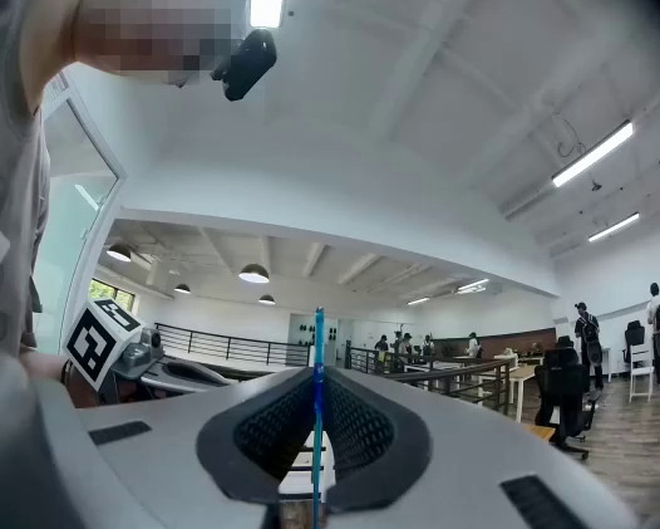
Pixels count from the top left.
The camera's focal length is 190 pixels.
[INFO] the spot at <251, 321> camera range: 605.8 centimetres.
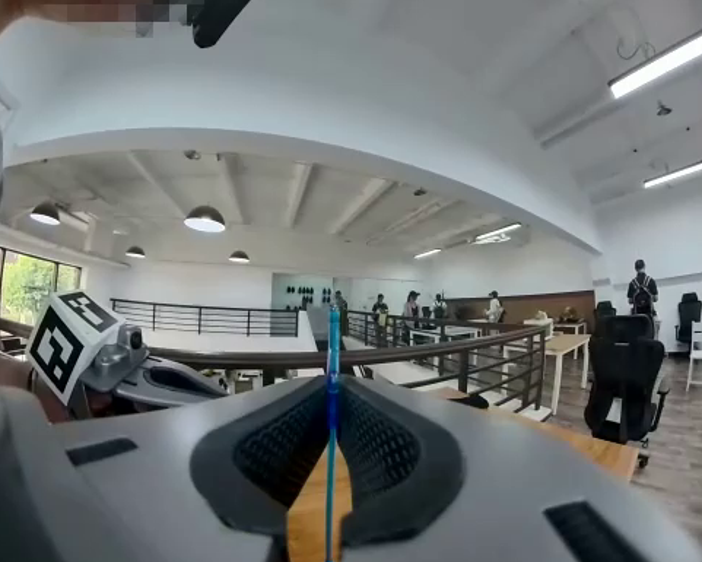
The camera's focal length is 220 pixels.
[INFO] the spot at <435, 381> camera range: 135.3 centimetres.
